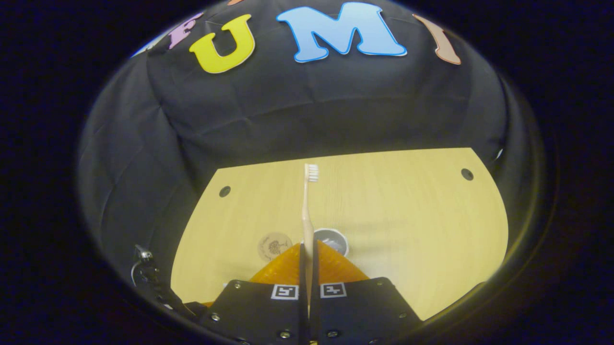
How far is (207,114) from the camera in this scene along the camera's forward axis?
1.898 feet

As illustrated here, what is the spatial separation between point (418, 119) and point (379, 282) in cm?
61.3

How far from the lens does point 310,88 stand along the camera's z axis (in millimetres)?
455

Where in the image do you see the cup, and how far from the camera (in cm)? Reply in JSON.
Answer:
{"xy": [333, 238], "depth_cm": 25.6}

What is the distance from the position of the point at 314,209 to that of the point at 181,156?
94.5 cm

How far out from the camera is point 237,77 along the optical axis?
43.4cm

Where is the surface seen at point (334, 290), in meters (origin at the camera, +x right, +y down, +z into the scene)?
(0.015, 0.073, 0.063)

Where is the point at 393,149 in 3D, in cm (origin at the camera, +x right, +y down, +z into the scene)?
(35.6, -12.8, 55.9)

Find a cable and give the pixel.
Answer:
[133, 273]

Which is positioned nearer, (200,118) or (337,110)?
(337,110)

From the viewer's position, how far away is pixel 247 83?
0.457 m

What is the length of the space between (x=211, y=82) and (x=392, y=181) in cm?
81.7

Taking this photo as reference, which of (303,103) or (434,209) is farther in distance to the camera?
(303,103)

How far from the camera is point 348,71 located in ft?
1.231

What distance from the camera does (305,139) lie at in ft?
2.056

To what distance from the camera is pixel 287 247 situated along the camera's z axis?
1.067 ft

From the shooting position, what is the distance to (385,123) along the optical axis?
490 mm

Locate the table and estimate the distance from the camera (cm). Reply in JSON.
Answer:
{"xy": [407, 215], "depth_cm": 30.7}

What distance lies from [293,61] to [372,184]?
51.9 cm

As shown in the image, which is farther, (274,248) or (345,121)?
(345,121)

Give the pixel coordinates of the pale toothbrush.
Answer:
(308, 231)
